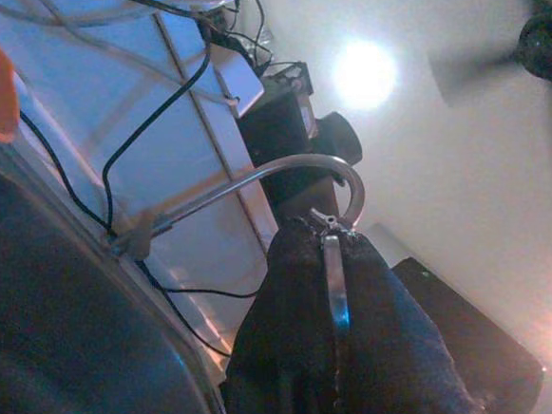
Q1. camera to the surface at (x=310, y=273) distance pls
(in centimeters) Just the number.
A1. 7.5

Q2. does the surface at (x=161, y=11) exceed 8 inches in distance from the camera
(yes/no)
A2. yes

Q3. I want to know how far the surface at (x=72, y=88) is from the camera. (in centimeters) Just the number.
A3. 44.2

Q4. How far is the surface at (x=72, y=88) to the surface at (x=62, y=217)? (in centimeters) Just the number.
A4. 14.6

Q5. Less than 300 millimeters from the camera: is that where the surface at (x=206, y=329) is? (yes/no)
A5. no

